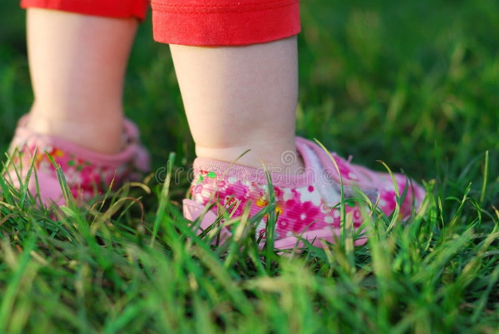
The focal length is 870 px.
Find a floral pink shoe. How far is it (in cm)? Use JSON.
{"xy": [295, 195], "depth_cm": 43.9}
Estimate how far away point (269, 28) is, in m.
0.41
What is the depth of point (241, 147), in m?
0.43
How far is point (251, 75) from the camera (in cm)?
41.7
